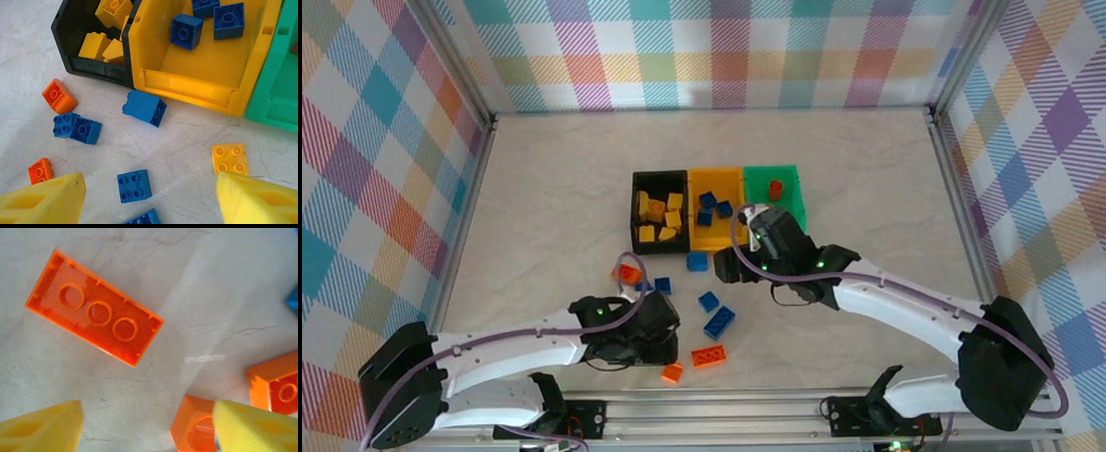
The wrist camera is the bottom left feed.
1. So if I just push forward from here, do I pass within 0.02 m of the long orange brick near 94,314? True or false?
false
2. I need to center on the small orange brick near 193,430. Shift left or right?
right
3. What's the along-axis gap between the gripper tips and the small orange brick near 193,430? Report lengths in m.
0.014 m
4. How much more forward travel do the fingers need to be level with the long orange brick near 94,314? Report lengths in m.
0.026 m
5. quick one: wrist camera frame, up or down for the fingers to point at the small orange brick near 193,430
down
